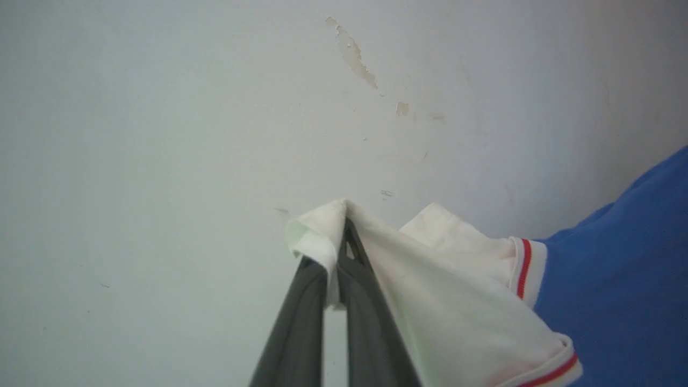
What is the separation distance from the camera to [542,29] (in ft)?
1.011

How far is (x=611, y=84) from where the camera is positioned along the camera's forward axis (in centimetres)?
32.8

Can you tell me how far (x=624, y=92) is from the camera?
1.085 feet

